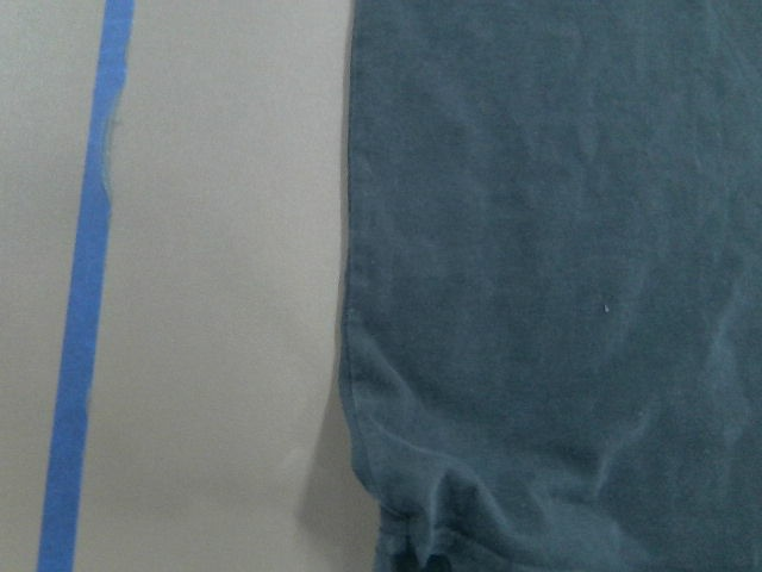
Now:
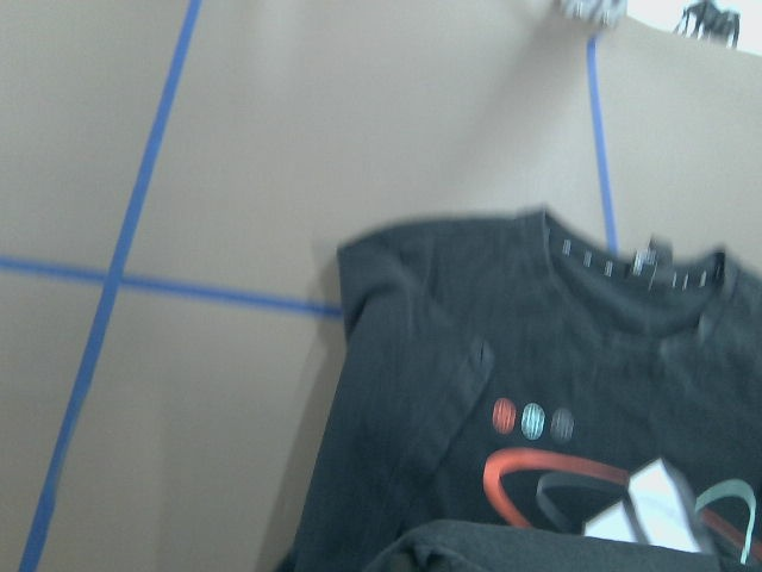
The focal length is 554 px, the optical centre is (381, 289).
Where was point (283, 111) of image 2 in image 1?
out of view
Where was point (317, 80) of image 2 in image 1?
out of view
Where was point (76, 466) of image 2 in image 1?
out of view
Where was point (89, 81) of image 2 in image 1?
out of view
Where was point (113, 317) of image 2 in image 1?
out of view
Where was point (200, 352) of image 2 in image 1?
out of view
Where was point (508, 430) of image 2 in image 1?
out of view
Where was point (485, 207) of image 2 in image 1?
out of view
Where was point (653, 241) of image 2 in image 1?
out of view
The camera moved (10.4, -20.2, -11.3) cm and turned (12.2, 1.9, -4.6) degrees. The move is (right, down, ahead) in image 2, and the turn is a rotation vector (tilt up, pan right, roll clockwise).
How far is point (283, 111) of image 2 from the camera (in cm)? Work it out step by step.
In image 1: out of view, so can't triangulate
Estimated depth ≈ 47.8 cm
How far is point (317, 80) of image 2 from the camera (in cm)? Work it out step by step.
In image 1: out of view, so can't triangulate
Estimated depth ≈ 49.8 cm
